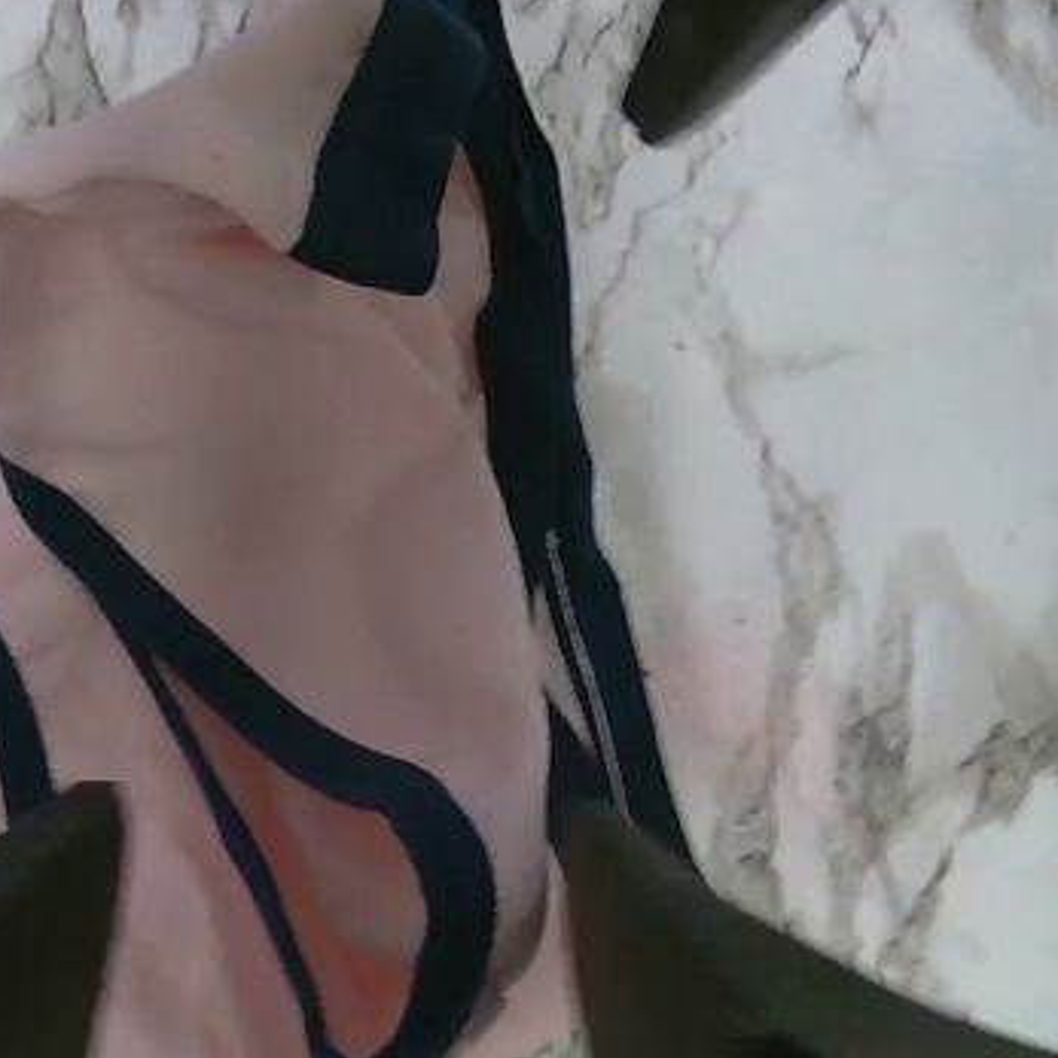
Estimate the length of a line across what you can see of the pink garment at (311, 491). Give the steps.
True size ≈ 12.8 cm
Edge pixels: (92, 1053), (489, 36)
Apparent size = √((489 − 92)² + (1053 − 36)²) = 1092 px
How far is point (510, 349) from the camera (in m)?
0.209
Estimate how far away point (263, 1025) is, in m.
0.185
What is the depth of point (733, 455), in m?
0.218
